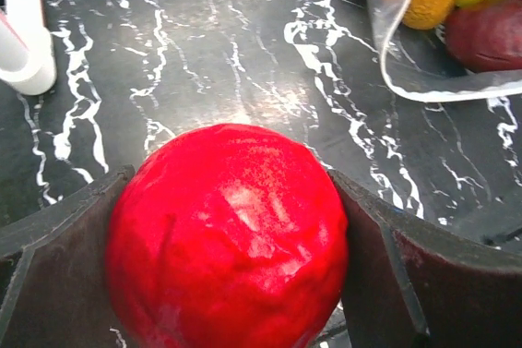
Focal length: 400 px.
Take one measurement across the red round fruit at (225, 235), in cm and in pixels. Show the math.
Real size ≈ 6.4 cm
Edges: (109, 235), (345, 235)
Size in the image = 345 - 109 = 236 px
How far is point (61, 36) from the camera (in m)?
0.33
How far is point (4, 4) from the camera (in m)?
0.32
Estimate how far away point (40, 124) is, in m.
0.31
